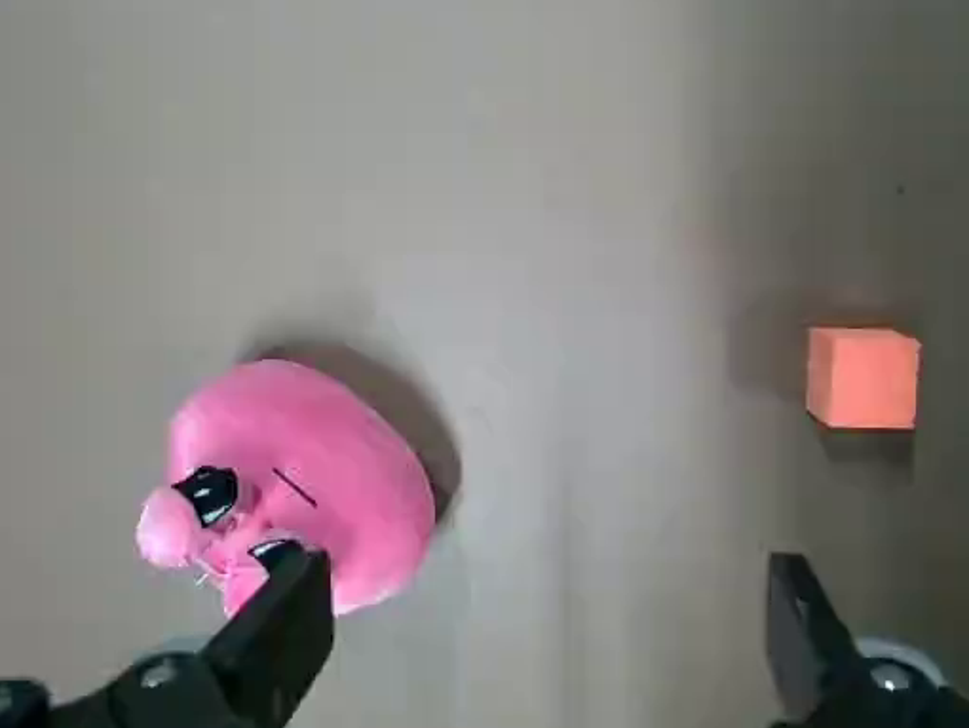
Prompt: What's the approach-axis offset to the orange foam block from the fingertips? (Unit: m) Round it. Digits only.
Response: 0.35

Prompt: I need the distance from the fingertips to the rounded pink plush toy. (Unit: m) Round it. Digits only.
Response: 0.36

Prompt: How far laterally do the gripper fingers have to travel to be aligned with the orange foam block? (Unit: m) Round it.
Response: right by 0.19

